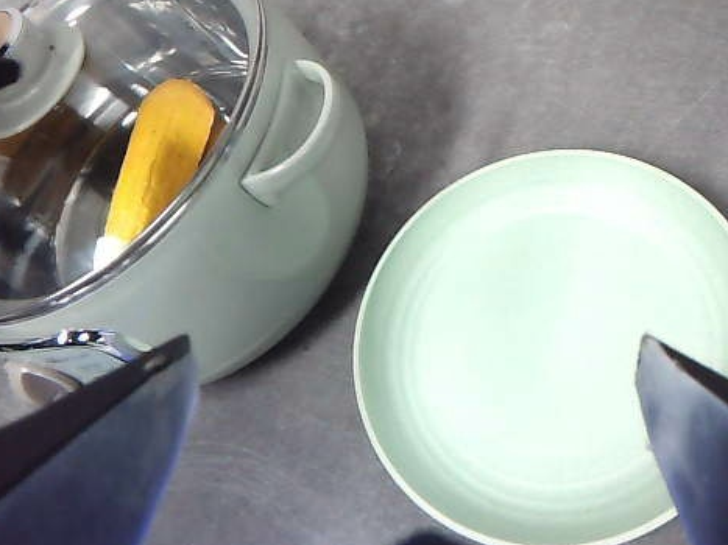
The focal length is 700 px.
Question: From the camera's view, if the gripper moved a little rightward, would the space between it and the lid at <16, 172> get smaller or larger?
Answer: larger

Question: If the photo were rotated a quarter turn counterclockwise, would the plate at <510, 304> end up nearer the bottom or top?
Answer: top

